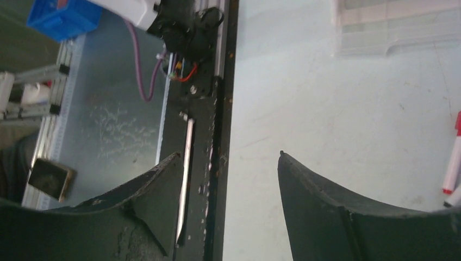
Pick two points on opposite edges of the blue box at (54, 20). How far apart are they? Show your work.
Physical size ≈ 19.7 cm
Opposite edges: (27, 20), (98, 20)
Size in the image = 98 - 27 = 71 px
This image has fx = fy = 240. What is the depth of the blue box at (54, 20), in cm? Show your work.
Depth = focal length * physical size / size in the image = 240 * 19.7 / 71 = 66.6 cm
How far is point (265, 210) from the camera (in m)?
0.368
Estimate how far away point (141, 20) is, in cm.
35.1
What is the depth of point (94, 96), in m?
0.607
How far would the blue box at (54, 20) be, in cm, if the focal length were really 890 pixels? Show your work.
Depth = focal length * physical size / size in the image = 890 * 19.7 / 71 = 246.9 cm
